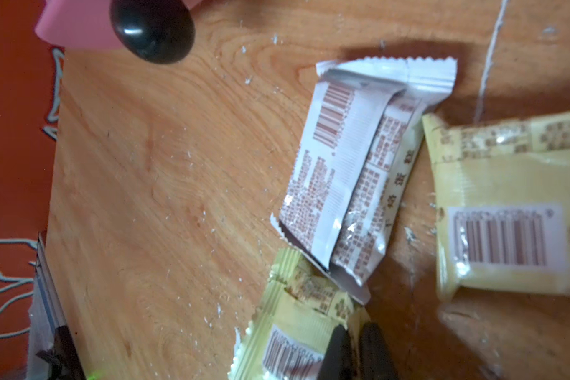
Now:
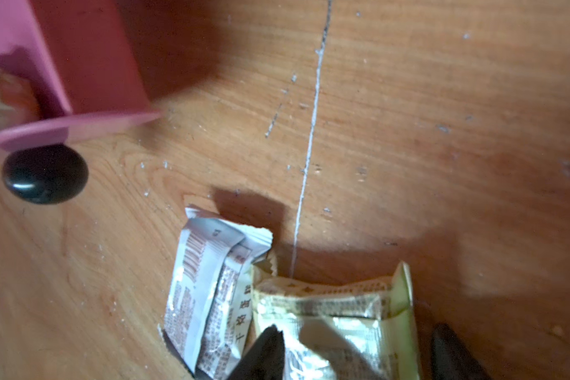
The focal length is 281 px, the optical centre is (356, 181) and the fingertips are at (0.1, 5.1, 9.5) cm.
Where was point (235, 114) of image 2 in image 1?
out of view
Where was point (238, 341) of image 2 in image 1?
[386, 229]
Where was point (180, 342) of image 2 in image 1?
[307, 228]
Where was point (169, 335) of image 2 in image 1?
[289, 224]
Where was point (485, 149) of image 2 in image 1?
out of view
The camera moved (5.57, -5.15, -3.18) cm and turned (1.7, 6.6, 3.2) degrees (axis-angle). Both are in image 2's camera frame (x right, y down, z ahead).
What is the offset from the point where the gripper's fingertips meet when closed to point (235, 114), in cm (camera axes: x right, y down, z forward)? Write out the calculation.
In image 1: out of view, so can't triangulate
Estimated depth ≈ 14.5 cm
Right of the camera ≈ -6.3 cm
Down from the camera ≈ -3.2 cm
Offset = (right, down, depth) - fingertips = (-6.3, -3.2, 14.5) - (0.1, 5.1, 9.5) = (-6.4, -8.3, 5.0) cm
If I closed now, would that point be between the fingertips? no
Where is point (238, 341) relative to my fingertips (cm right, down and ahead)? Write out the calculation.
In image 1: (386, 229)
Lens distortion: small
Corrected for the turn = (386, 229) rotated by (-1.7, -6.6, -3.2) degrees = (356, 236)
Disparity in x = 356 - 238 = 118 px
Pixels from centre = 356 - 356 = 0 px
Depth = (focal length × move right - pixels from centre × move ahead) / disparity = (281 × 5.57 - 0 × (-3.18)) / 118 = (1565.17 - 0) / 118 = 1565.17 / 118 = 13.3 cm
Right of the camera ≈ -5.6 cm
Down from the camera ≈ 7.1 cm
Offset = (right, down, depth) - fingertips = (-5.6, 7.1, 13.3) - (0.1, 5.1, 9.5) = (-5.7, 2.0, 3.8) cm
If I closed now, would that point be between the fingertips? no
